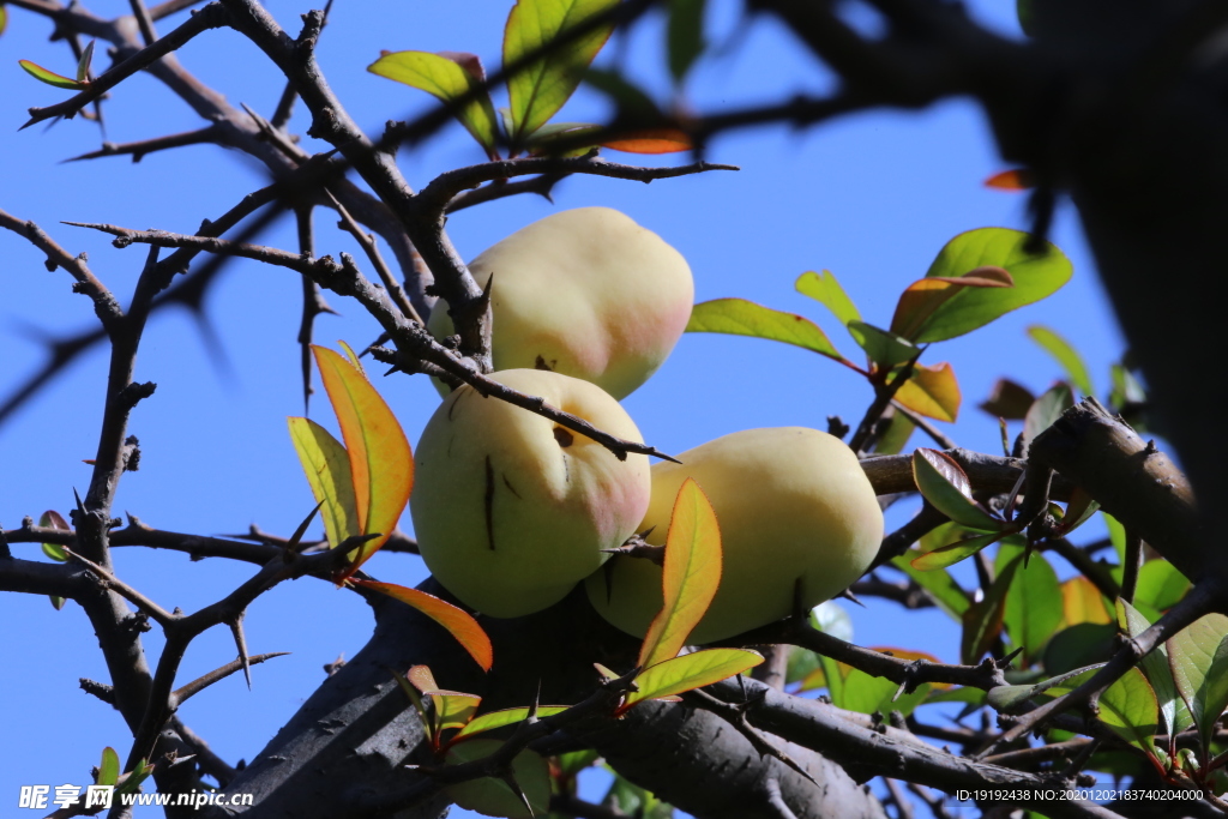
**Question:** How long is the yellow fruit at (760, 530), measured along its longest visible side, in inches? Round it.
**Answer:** I'd guess 3 in.

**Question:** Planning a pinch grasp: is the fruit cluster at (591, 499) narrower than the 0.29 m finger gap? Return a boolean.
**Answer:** true

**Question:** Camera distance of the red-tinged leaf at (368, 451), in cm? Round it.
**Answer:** 34 cm.

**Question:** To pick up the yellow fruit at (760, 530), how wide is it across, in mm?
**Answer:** The yellow fruit at (760, 530): about 46 mm.

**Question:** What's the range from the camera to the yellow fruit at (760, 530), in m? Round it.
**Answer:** The yellow fruit at (760, 530) sits about 0.37 m away.

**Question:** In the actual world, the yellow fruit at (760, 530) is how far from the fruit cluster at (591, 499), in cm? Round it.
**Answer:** About 5 cm, straight-line.

